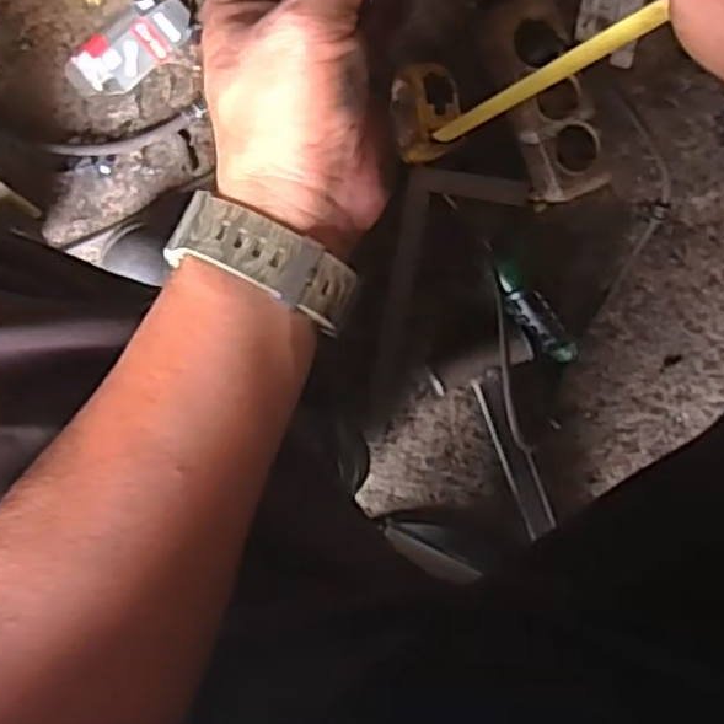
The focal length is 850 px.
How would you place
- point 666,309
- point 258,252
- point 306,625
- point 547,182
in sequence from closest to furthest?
point 258,252
point 306,625
point 547,182
point 666,309

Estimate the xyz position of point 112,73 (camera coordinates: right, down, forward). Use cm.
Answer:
(-20.2, -23.3, 64.6)

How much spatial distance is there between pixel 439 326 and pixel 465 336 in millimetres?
24

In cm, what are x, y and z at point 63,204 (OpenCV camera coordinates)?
(-24.7, -13.0, 67.3)

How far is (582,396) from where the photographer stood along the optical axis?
0.769 m

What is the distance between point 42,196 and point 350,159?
0.449 meters

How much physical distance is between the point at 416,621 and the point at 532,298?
0.352 m

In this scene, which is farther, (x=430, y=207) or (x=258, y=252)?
(x=430, y=207)

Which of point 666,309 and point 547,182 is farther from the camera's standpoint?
point 666,309

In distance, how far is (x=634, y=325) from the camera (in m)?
0.754

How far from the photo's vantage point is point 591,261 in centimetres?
73.4

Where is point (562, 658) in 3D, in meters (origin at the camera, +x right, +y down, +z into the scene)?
(0.086, 0.125, 0.413)

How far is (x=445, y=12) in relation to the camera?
0.659m

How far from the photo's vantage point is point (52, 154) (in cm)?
65.6

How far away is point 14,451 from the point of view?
0.307 m

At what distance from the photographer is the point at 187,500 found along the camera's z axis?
11.33 inches

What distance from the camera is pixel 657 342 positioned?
76.0 cm

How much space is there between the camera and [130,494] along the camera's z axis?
28.3cm

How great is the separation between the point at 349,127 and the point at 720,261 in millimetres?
547

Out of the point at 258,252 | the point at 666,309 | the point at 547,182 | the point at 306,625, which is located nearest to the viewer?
the point at 258,252

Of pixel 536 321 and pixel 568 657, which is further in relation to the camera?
pixel 536 321

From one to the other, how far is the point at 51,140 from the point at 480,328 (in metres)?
0.390

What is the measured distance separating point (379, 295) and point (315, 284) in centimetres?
41.7
